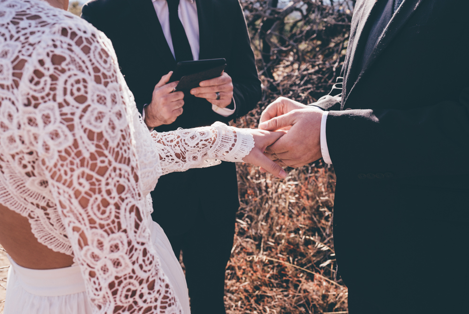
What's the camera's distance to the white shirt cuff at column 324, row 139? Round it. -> 67 centimetres.
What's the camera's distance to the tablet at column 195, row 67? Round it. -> 84 centimetres.
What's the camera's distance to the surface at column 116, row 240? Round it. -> 43 centimetres.
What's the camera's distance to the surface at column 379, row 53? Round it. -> 65 centimetres.
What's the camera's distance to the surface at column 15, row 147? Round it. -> 42 centimetres.
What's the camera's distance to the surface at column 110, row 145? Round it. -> 42 centimetres.
